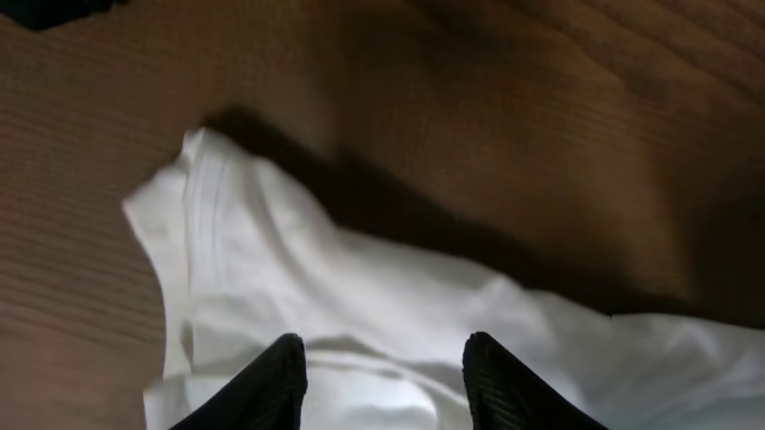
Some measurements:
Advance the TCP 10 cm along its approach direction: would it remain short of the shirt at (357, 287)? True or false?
False
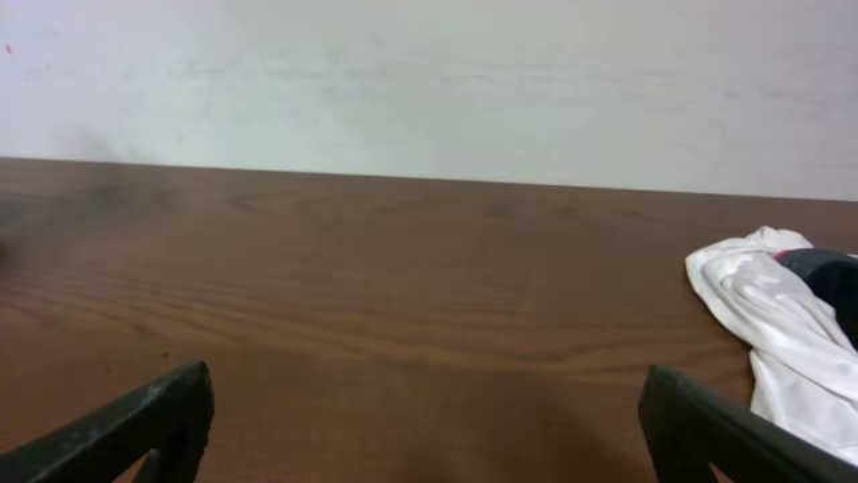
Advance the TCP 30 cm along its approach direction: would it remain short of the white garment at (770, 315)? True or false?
False
